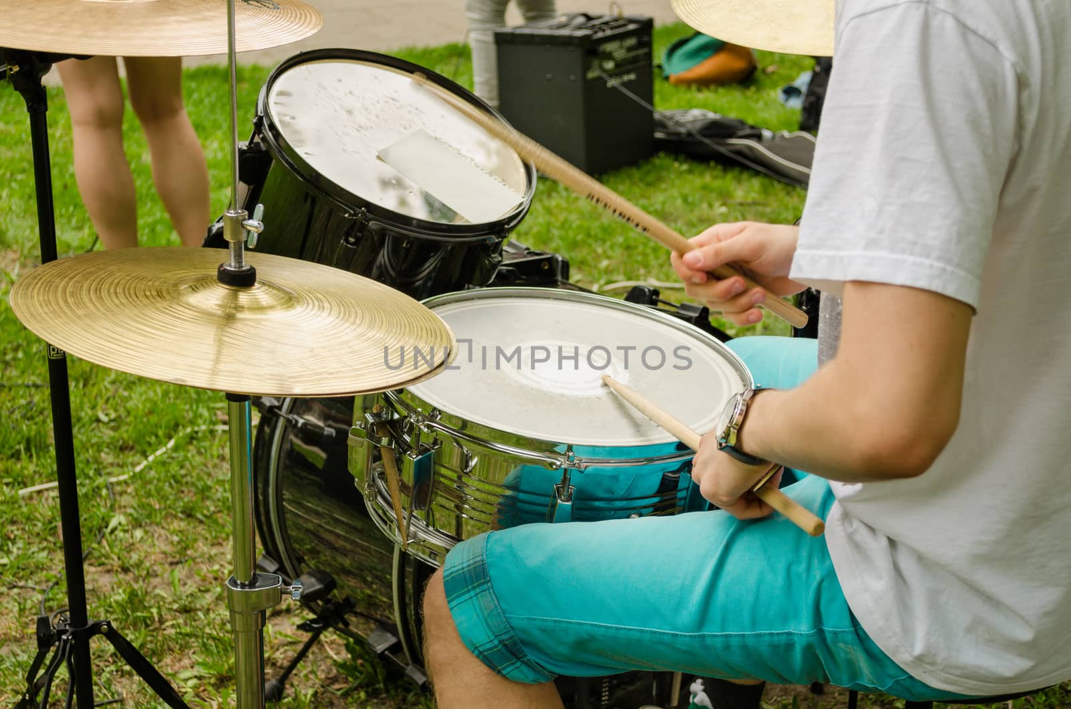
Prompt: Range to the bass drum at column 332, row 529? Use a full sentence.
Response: The camera's distance to the bass drum at column 332, row 529 comes out to 1.73 m.

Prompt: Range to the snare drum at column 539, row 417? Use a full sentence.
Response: The camera's distance to the snare drum at column 539, row 417 comes out to 1.50 m.

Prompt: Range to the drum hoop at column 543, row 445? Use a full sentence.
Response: The camera's distance to the drum hoop at column 543, row 445 comes out to 1.43 m.

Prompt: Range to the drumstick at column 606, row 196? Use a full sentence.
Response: The camera's distance to the drumstick at column 606, row 196 comes out to 1.38 m.

